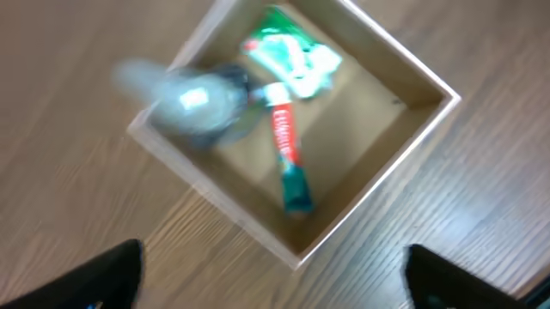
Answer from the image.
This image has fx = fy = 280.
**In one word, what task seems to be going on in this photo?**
packing

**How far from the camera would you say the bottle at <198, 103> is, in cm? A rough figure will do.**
17 cm from the camera.

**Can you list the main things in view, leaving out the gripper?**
open box, red-and-green tube, green-and-white packet, blurry dark bottle-like object

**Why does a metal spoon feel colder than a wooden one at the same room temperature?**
Metal conducts heat away from your hand faster than wood does.

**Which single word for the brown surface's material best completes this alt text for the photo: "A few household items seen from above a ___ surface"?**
wooden

